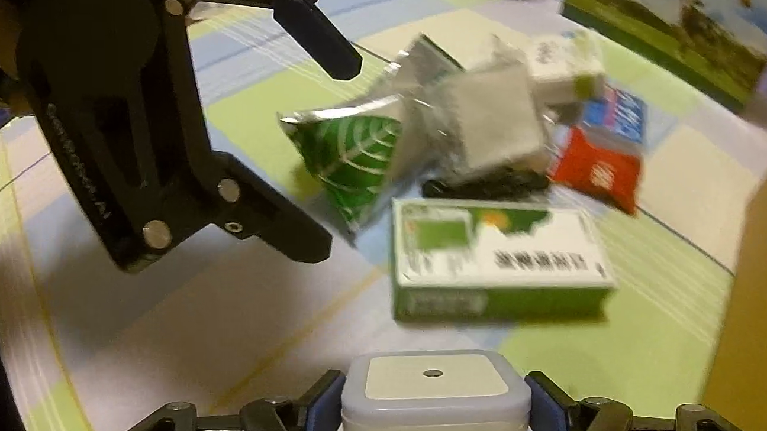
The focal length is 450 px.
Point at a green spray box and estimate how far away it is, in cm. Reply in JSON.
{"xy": [499, 259], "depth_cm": 20.9}
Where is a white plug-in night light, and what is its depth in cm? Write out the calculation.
Pixel: (434, 412)
Opposite edges: (342, 416), (530, 409)
Span in pixels = √((530 − 342)² + (416 − 409)²) = 188 px
Actual span ≈ 4.9 cm
Depth = focal length × actual span ÷ span in pixels = 450 × 4.9 ÷ 188 = 11.7 cm
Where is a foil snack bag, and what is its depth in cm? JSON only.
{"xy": [357, 149], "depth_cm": 24.0}
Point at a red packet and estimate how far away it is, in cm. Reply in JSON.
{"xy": [599, 170], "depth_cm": 28.1}
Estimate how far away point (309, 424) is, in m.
0.099
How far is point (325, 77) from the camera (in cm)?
34.0
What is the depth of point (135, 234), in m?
0.084
